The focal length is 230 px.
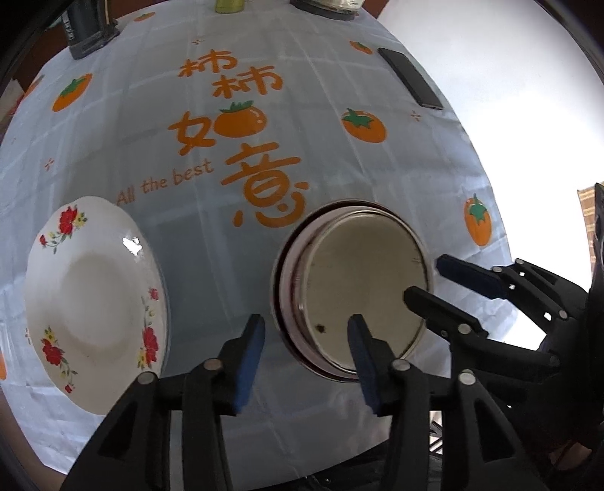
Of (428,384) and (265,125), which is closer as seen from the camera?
(428,384)

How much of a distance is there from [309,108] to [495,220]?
0.355 meters

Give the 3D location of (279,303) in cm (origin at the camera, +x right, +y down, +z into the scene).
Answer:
(-1.4, 2.4, 12.5)

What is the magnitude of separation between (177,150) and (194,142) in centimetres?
1.9

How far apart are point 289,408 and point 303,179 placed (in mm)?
218

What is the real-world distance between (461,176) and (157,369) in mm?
435

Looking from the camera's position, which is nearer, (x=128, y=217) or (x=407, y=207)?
(x=128, y=217)

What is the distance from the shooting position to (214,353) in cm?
17.4

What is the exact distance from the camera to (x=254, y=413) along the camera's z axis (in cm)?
17.5

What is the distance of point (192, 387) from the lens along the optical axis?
62 mm

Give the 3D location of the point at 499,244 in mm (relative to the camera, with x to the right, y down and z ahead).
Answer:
(344, -28, 300)

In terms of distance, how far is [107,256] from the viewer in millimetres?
143

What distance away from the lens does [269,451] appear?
0.562 feet

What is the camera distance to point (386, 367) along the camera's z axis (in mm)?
74

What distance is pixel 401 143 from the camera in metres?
0.258

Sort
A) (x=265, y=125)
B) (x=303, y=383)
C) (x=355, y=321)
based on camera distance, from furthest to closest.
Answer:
(x=265, y=125), (x=303, y=383), (x=355, y=321)

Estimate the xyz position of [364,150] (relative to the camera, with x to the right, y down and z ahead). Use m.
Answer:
(0.068, -0.126, 0.239)

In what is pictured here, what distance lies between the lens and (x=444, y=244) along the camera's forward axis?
254mm

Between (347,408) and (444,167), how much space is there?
1.110ft

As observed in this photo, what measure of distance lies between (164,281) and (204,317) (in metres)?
0.046

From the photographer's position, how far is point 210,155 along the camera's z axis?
19.4 centimetres

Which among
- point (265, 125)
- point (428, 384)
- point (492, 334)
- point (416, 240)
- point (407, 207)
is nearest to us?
point (428, 384)

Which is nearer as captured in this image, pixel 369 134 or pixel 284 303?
pixel 284 303
